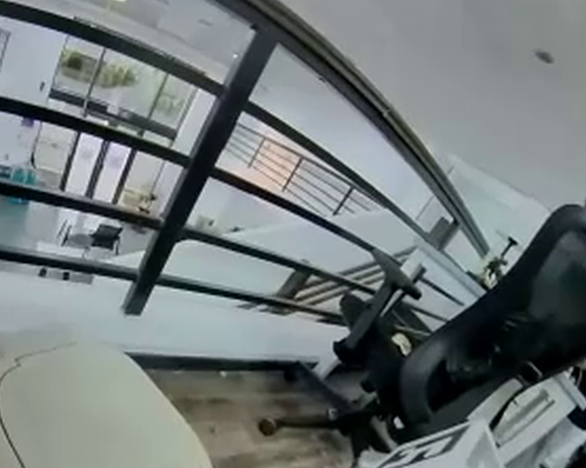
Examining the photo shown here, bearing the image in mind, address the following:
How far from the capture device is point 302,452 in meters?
0.950

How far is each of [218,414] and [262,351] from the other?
1.107 ft

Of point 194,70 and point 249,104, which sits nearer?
point 194,70

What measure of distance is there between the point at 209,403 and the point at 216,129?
30.98 inches

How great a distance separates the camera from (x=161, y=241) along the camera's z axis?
2.628 feet

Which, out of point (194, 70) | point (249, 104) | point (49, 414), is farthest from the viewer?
point (249, 104)

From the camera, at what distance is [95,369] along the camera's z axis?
1.001ft

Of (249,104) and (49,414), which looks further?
(249,104)

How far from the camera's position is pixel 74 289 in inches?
31.33

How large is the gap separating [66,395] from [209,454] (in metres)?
0.629

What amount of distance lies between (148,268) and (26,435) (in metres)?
0.662

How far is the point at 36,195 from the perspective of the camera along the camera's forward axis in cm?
55.9

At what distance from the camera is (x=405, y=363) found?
2.616 feet

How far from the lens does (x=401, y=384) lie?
0.773m

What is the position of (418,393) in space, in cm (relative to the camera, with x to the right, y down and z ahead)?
(33.5, 36.9, 76.4)

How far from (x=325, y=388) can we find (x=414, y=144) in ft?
3.039

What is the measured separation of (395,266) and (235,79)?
660mm

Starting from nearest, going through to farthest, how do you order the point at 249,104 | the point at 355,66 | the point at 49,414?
1. the point at 49,414
2. the point at 249,104
3. the point at 355,66

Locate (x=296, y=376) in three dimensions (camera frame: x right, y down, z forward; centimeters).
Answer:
(4.1, 58.5, 128.5)

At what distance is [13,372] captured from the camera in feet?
0.743

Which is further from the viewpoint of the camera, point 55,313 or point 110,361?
point 55,313

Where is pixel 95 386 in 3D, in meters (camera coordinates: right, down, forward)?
(-0.217, 0.171, 0.284)

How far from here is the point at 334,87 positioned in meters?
0.891
